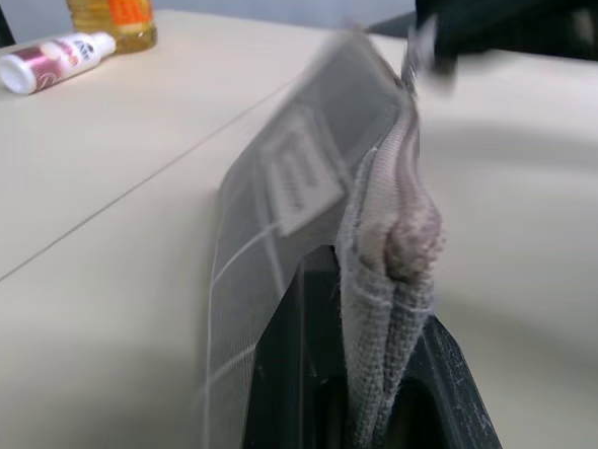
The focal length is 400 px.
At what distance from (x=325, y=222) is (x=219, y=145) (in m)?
0.236

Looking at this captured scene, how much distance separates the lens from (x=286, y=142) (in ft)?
0.553

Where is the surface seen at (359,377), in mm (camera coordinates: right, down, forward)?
(9, 22, 58)

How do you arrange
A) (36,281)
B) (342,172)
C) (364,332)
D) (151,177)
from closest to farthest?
1. (364,332)
2. (342,172)
3. (36,281)
4. (151,177)

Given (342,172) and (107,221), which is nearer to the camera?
(342,172)

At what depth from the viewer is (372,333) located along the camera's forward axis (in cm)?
5.7

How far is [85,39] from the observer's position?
0.481 metres

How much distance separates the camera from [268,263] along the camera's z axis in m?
0.138

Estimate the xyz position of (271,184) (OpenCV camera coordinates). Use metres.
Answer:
(-0.011, -0.016, 0.163)

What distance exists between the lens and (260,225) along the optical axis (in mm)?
157

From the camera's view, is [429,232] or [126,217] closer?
[429,232]

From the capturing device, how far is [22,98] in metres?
0.421

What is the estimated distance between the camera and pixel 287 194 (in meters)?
0.147

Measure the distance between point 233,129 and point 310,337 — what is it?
0.314 metres

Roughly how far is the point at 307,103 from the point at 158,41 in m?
0.542

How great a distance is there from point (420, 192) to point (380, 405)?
0.114ft

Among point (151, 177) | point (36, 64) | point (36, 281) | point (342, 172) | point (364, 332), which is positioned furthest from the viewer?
point (36, 64)

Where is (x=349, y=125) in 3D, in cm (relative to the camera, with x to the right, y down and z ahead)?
(1.7, -3.4, 13.6)

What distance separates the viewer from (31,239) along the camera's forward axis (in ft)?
0.794

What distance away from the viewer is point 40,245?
0.780 feet

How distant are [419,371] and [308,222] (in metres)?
0.071

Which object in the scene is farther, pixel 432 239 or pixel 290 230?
pixel 290 230
